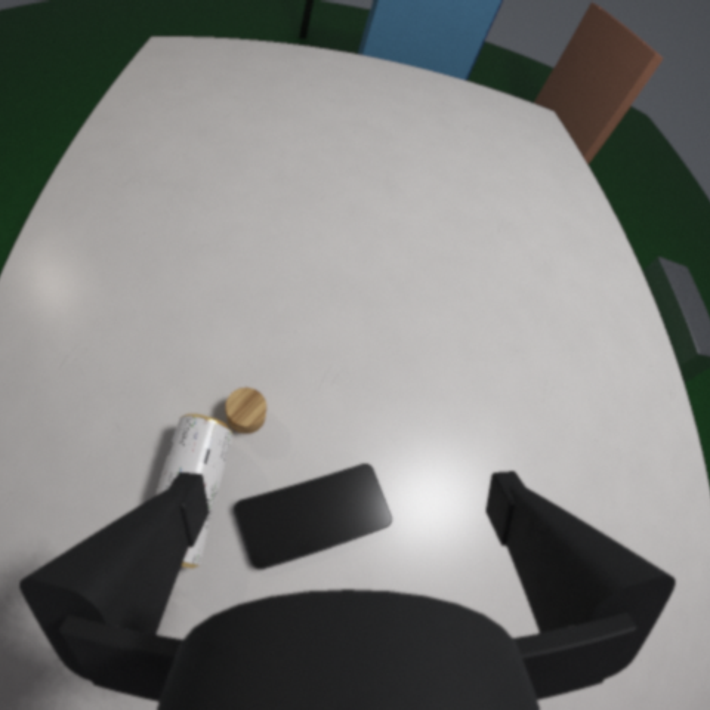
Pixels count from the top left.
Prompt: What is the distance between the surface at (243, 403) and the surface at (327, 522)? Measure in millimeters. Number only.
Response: 140

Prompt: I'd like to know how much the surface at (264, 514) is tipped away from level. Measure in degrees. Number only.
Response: 0

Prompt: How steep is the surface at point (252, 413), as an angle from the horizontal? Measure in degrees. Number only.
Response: 1

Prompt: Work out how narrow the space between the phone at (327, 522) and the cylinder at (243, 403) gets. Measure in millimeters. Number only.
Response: 61

